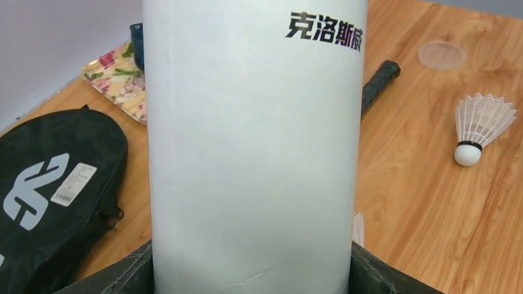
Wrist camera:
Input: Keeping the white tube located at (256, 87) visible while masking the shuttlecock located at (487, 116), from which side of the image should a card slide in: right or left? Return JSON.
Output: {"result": "right"}
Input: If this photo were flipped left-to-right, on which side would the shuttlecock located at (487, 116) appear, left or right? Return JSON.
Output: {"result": "left"}
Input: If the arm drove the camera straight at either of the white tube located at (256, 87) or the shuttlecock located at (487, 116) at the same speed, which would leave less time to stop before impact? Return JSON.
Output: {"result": "the white tube"}
